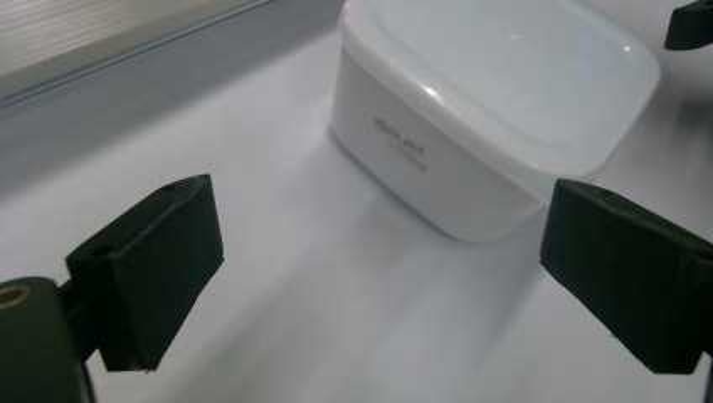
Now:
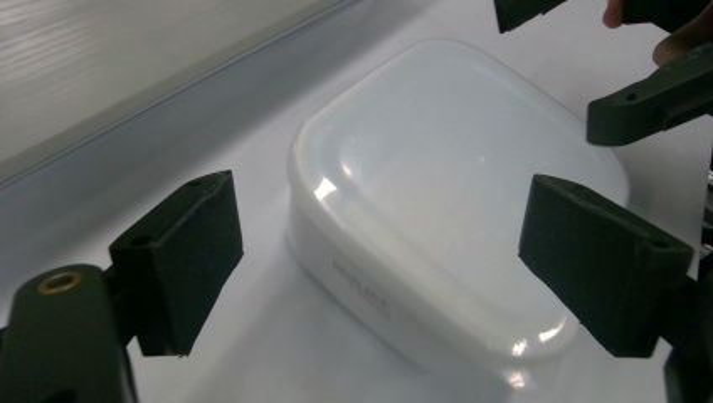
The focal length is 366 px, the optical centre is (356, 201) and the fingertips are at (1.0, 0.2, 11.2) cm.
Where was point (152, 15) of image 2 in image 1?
out of view
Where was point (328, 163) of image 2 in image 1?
[374, 19]
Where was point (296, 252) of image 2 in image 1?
[337, 131]
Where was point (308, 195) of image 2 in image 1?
[356, 40]
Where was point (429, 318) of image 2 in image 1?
[465, 140]
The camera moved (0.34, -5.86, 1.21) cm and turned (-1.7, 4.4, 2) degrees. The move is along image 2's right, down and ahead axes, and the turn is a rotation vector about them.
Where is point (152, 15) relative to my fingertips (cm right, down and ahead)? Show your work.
Same point in image 1: out of view, so can't triangulate
Estimated depth ≈ 20.4 cm
Right of the camera ≈ -11.5 cm
Down from the camera ≈ -10.5 cm
Offset = (right, down, depth) − fingertips = (-11.5, -10.5, 20.4) − (1.0, 0.2, 11.2) = (-12.5, -10.7, 9.2) cm
Is that point where the fingertips would close? no
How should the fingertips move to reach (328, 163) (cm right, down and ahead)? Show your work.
Same point in image 1: (374, 19)
Lens distortion: small
With the camera's turn undone = (374, 19) rotated by (1.7, -4.4, -2) degrees = (339, 5)
Shift in y = 5 − 163 = -158 px
Pixels from centre = 5 − 201 = -196 px
Depth = (focal length × move down − pixels from centre × move ahead) / shift = (366 × (-5.86) − (-196) × 1.21) / (-158) = (-2144.76 − (-237.16)) / (-158) = -1907.6 / (-158) = 12.1 cm
Right of the camera = (x − centre x) × depth / focal length = (328 − 356) × 12.1 / 366 = -0.9 cm
Down from the camera = (y − centre y) × depth / focal length = (163 − 201) × 12.1 / 366 = -1.3 cm
Offset = (right, down, depth) − fingertips = (-0.9, -1.3, 12.1) − (1.0, 0.2, 11.2) = (-1.9, -1.5, 0.9) cm
Is that point where the fingertips would close? maybe
